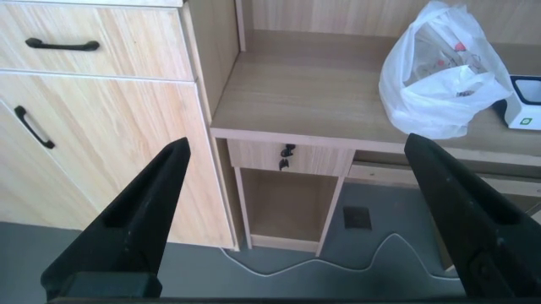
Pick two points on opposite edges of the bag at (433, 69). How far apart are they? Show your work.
Physical size ≈ 21.2 cm
Edge pixels: (402, 34), (473, 116)
Size in pixels = √((473 - 402)² + (116 - 34)²) = 108 px
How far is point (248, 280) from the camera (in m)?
0.99
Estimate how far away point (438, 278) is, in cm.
97.6
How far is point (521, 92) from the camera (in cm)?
56.0
